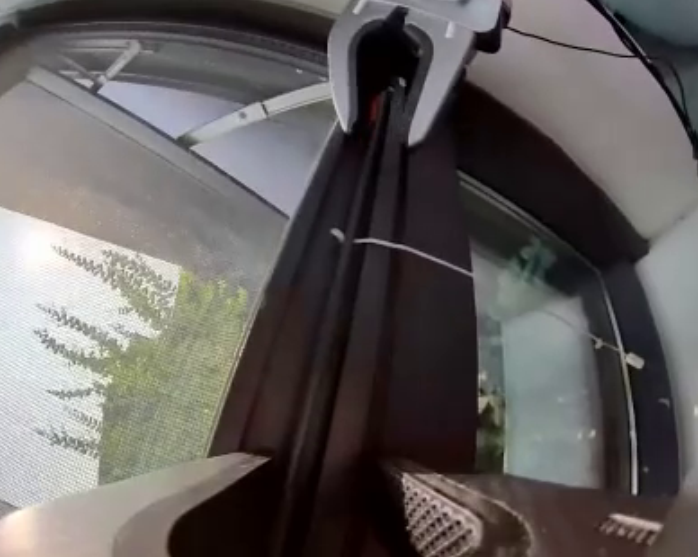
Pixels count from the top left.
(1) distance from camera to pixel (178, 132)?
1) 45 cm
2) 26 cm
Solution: 1)
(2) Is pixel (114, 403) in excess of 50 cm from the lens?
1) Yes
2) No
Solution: 2)
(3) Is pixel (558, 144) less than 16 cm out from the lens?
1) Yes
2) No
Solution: 2)
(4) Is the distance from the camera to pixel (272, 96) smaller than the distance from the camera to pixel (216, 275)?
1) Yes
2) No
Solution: 1)
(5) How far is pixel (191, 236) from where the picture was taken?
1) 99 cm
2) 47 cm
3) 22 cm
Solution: 2)
